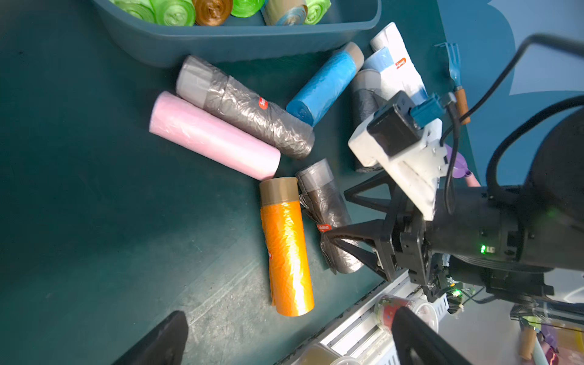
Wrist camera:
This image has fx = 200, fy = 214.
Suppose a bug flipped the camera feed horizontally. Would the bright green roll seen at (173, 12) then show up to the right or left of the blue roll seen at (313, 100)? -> right
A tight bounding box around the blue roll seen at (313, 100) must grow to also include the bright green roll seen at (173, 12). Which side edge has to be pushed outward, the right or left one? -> left
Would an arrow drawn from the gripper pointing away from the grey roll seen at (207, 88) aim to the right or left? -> right
